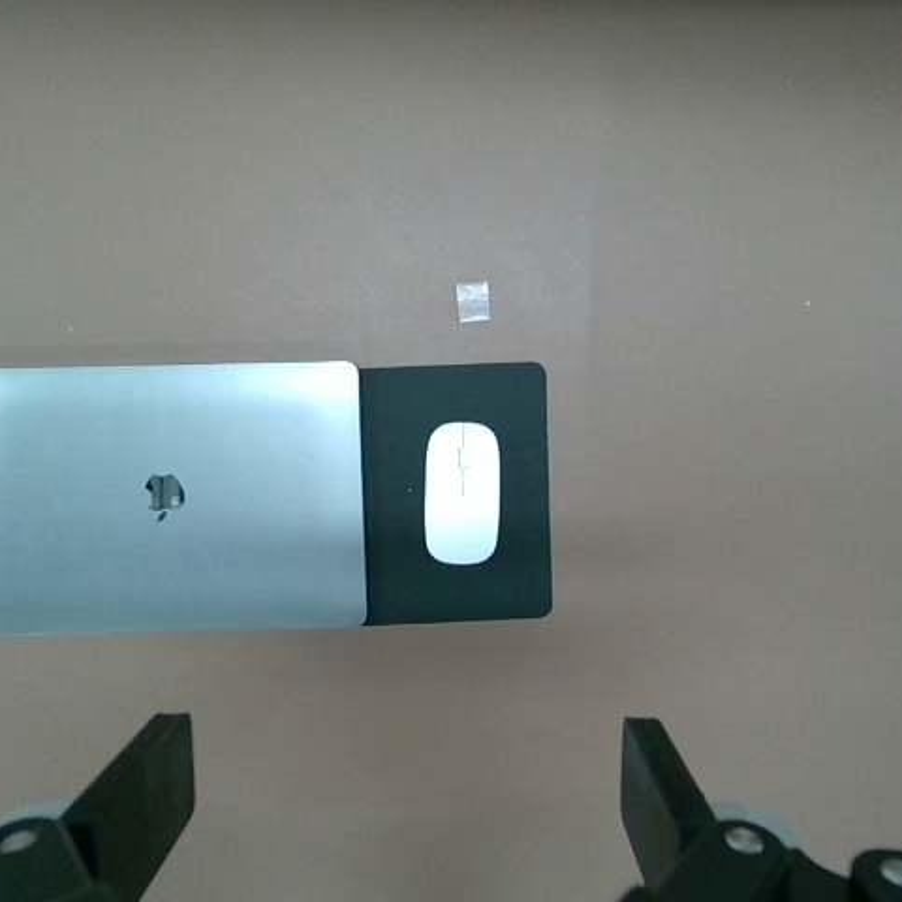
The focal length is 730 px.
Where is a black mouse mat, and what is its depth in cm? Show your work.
Location: (515, 572)
Opposite edges: (452, 364), (460, 621)
Size in pixels = √((460 - 452)² + (621 - 364)²) = 257 px
Actual size ≈ 20.7 cm
Distance = focal length · actual size / size in pixels = 730 · 20.7 / 257 = 58.8 cm
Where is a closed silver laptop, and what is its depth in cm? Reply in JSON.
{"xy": [168, 497], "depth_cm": 56.5}
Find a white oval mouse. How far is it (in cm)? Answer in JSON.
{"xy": [463, 493], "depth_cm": 58.1}
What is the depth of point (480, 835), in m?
0.612
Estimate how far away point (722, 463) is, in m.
0.587
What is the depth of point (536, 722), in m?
0.603
